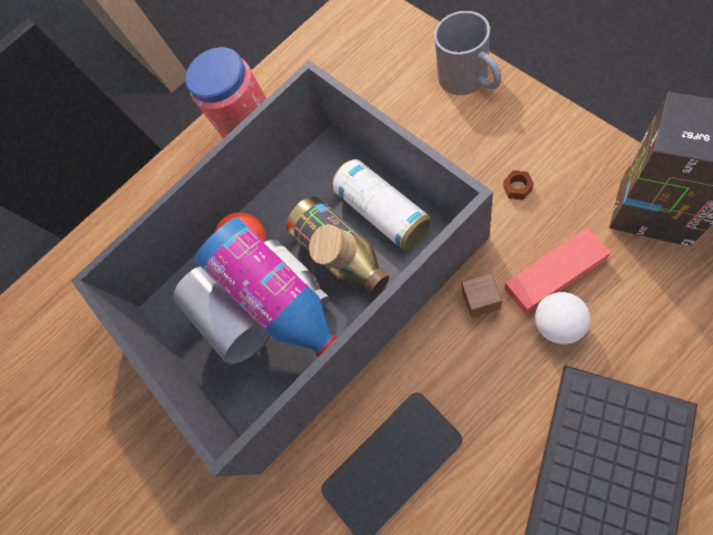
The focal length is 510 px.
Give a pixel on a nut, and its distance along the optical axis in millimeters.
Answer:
(521, 178), 652 millimeters

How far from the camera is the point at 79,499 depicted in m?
0.64

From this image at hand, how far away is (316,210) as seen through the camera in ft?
2.10

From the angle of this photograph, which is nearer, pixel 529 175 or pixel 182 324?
pixel 529 175

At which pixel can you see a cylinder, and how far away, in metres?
(332, 246), 0.572 metres

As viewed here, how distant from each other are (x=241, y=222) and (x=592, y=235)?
402 mm

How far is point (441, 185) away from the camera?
60.3cm

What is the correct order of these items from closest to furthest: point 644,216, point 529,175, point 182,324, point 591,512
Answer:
point 591,512
point 644,216
point 529,175
point 182,324

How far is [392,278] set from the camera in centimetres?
64.8

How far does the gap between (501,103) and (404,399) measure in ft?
1.39

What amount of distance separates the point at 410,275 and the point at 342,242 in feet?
0.30

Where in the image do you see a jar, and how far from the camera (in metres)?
(223, 88), 0.629 metres

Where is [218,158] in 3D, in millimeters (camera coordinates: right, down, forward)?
(-172, -136, 637)

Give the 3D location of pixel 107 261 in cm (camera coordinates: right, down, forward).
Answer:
(-30.1, -0.7, 61.6)

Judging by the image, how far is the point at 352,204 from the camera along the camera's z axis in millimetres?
659

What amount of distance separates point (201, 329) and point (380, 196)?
266 mm

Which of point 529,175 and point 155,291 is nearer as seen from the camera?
point 529,175

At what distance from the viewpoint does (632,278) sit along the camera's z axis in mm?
589

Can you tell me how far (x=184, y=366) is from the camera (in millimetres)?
660

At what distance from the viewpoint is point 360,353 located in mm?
571

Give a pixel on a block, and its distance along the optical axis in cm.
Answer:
[557,270], 58.7 cm
